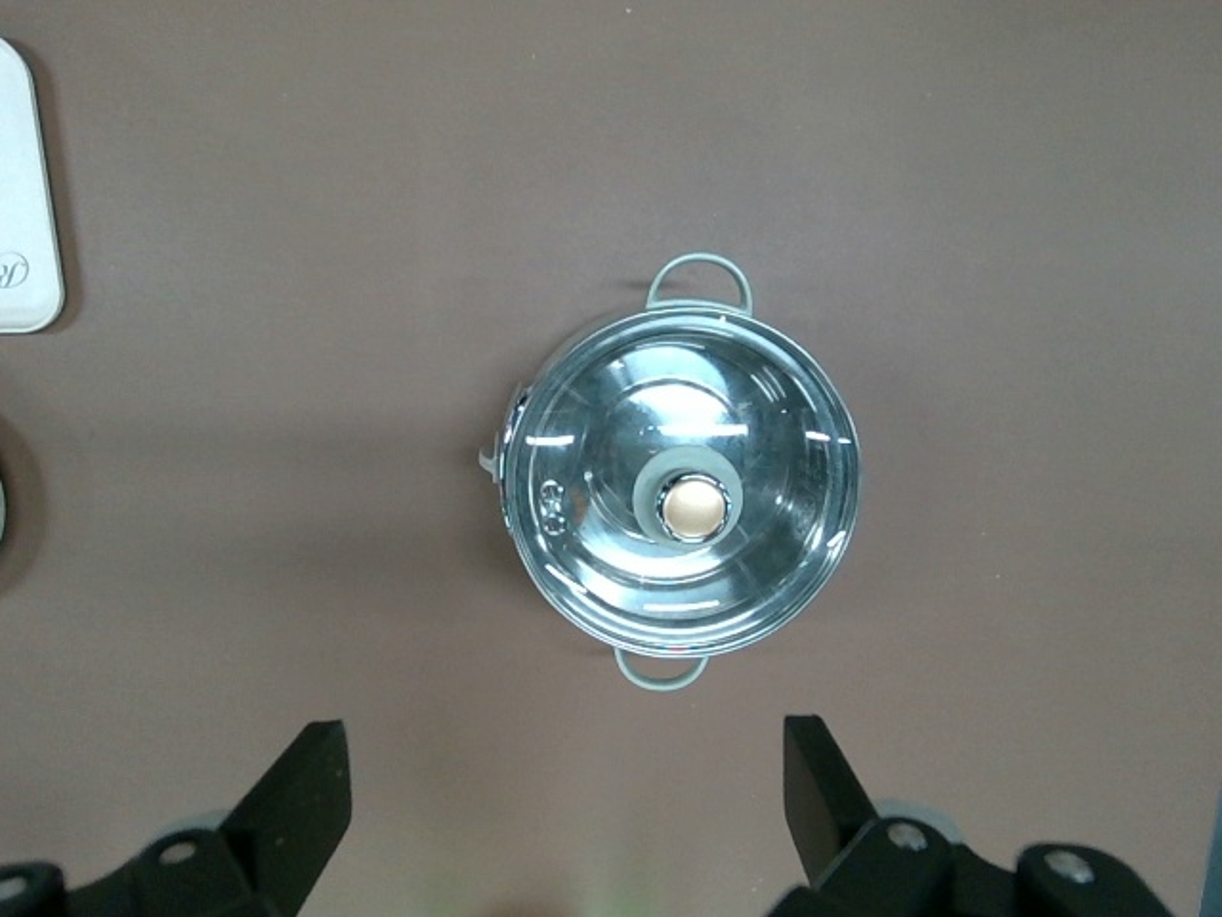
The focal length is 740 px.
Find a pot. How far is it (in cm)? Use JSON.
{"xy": [678, 488], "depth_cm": 45.1}
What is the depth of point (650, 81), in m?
0.577
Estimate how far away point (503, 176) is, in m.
0.586
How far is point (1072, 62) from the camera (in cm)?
58.6
